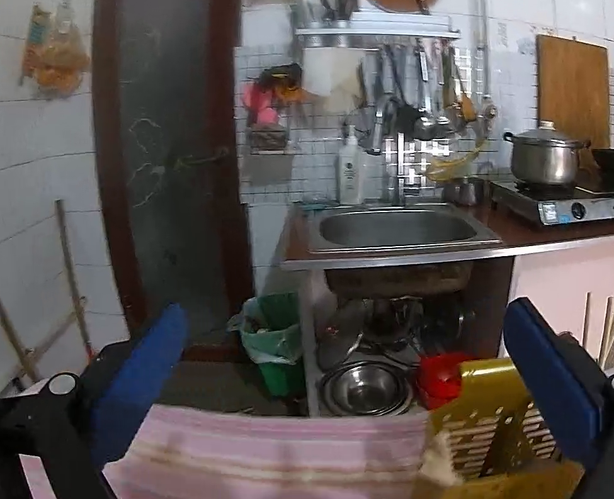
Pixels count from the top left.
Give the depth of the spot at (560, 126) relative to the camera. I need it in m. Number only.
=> 1.334
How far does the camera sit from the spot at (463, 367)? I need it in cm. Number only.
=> 26.6
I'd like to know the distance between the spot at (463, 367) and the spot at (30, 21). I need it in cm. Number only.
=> 178.6
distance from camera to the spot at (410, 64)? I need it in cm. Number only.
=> 124.0
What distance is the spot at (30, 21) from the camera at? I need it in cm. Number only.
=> 107.8
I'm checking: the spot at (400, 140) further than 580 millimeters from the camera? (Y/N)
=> Y.
